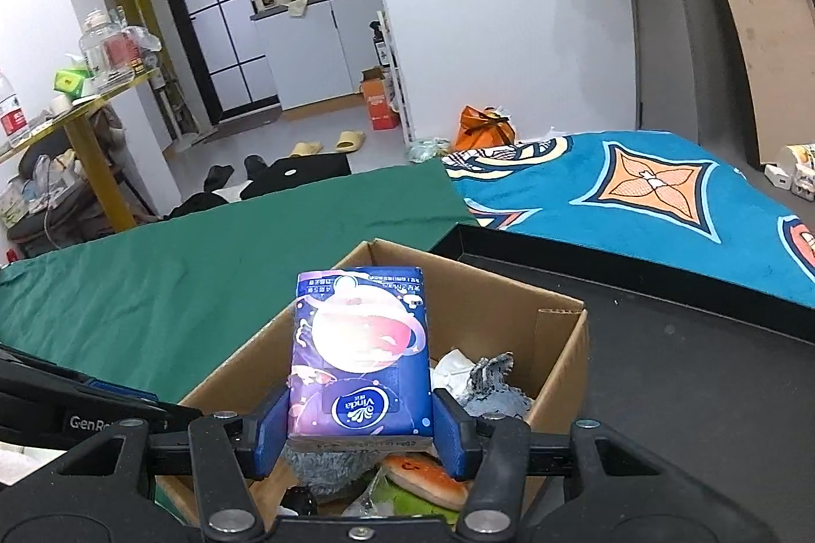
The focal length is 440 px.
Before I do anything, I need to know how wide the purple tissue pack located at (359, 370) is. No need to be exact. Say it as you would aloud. Forty-three millimetres
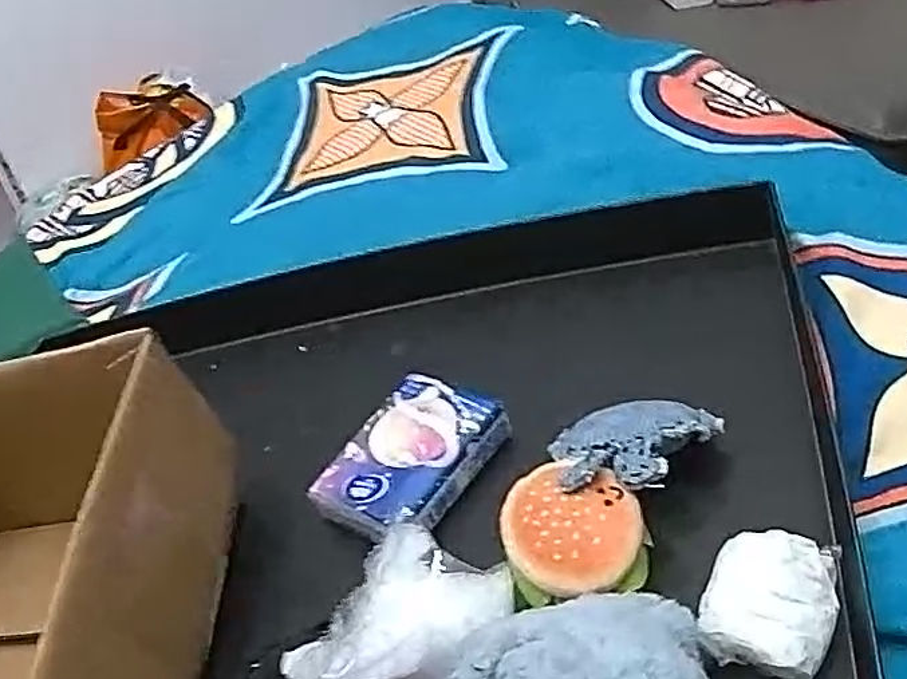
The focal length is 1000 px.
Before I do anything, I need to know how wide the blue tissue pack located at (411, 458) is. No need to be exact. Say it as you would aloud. Seventy-three millimetres
